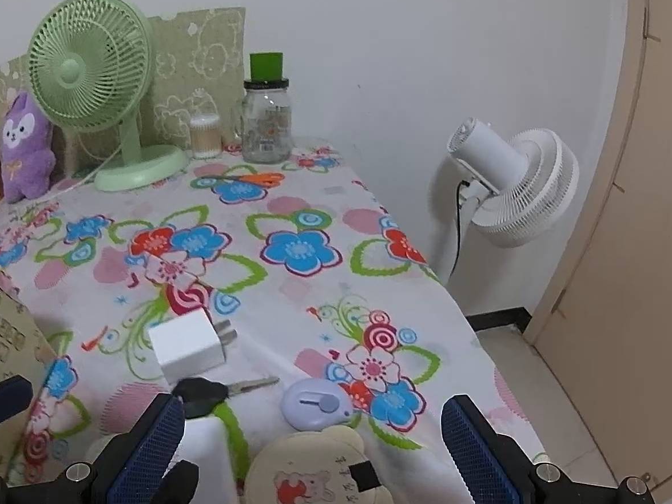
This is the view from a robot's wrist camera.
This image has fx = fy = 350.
Determine whether the lilac round gadget is narrower than 81 mm. True or false? -> True
Looking at the white cube charger, how wide is it? I need it in millimetres. -> The real width of the white cube charger is roughly 43 mm.
Who's farther from the camera here, the cream bear-shaped disc or the green desk fan located at x=98, y=82? -> Between the green desk fan located at x=98, y=82 and the cream bear-shaped disc, the one that lies farther from the camera is the green desk fan.
Pick the farther one: the white floor fan located at x=515, y=179 or the black-headed key. -> Of the white floor fan located at x=515, y=179 and the black-headed key, the more remote from the camera is the white floor fan.
Next, the distance between the cream bear-shaped disc located at x=315, y=489 and the cotton-swab tub located at x=206, y=136. I need it in millimetres. -> The direct distance between the cream bear-shaped disc and the cotton-swab tub works out to 571 mm.
Camera-to-lilac round gadget range? I need it in millimetres. -> From the lens, the lilac round gadget is about 213 mm away.
